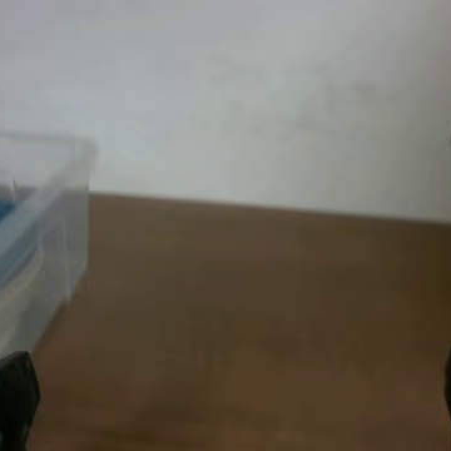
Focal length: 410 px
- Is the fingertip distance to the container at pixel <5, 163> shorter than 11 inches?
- No
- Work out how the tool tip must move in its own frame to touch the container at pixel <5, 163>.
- Left by 9.2 inches, down by 1.7 inches, forward by 12.9 inches
